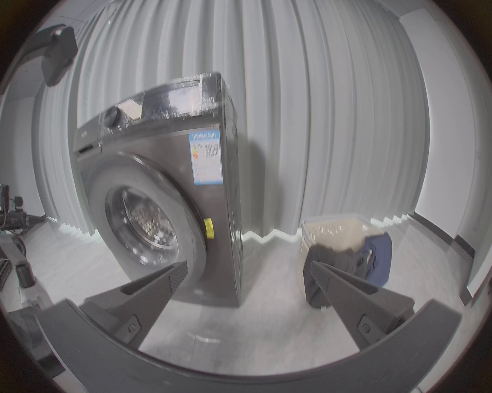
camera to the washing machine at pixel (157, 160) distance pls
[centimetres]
~27.1 centimetres
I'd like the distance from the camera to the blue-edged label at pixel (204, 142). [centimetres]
~25.8 centimetres
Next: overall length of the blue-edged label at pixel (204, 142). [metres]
~0.116 metres
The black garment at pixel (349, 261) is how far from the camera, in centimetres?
~35.7 centimetres
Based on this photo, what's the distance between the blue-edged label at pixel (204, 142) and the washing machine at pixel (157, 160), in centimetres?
~12.2 centimetres
